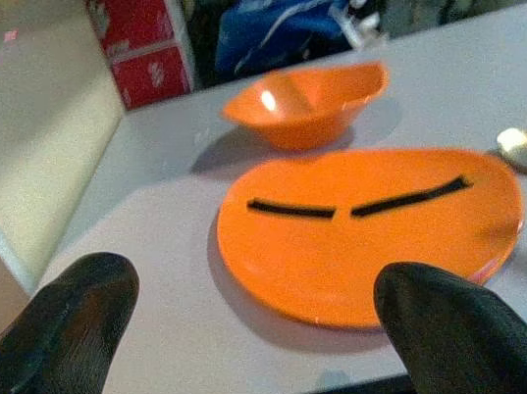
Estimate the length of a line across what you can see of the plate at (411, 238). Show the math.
Actual size ≈ 20.3 cm
Endpoints: (217, 238), (517, 238)
Size in the image = 517 − 217 = 300 px
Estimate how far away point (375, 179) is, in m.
0.352
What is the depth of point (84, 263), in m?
0.086
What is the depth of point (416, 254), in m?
0.268
